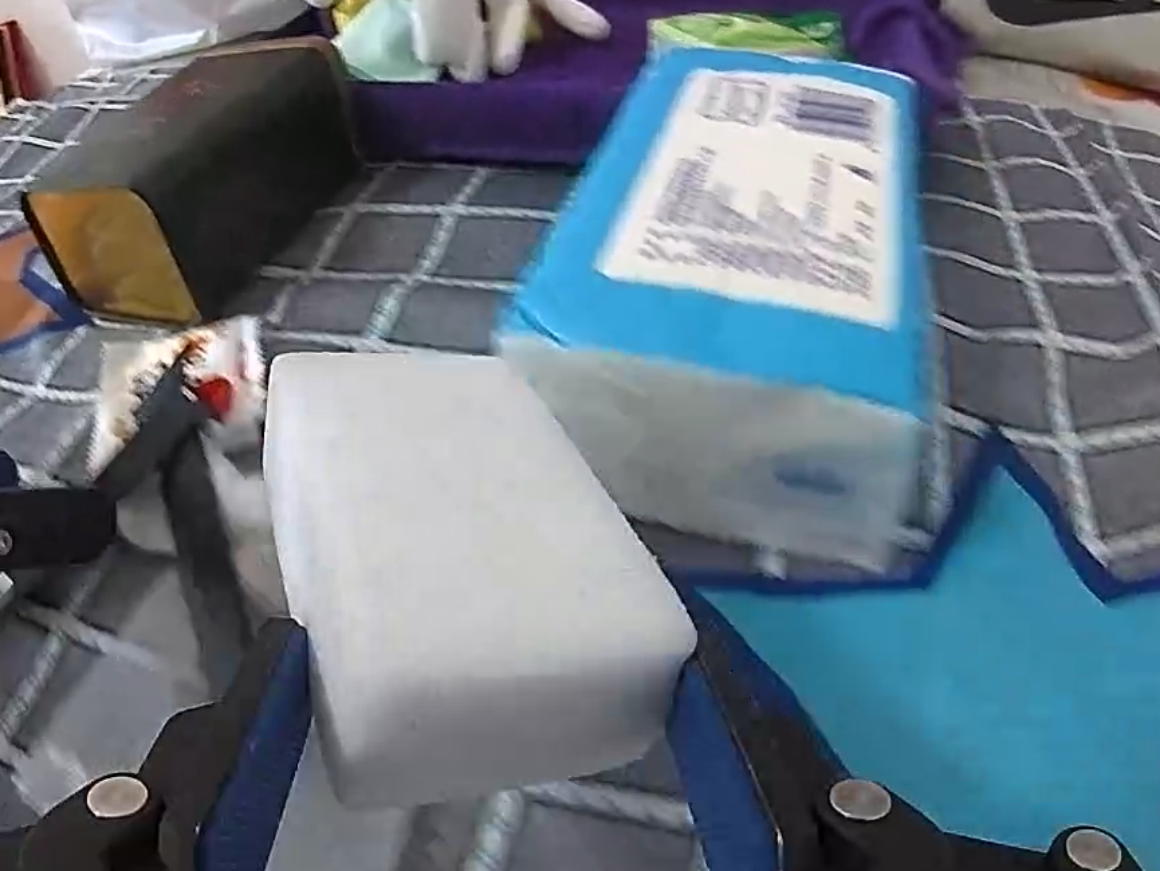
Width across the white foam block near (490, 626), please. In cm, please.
5.1 centimeters.
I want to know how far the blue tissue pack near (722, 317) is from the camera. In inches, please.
6.3 inches.
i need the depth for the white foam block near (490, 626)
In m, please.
0.104 meters.
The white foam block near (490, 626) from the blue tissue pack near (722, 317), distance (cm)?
8.7 centimeters.
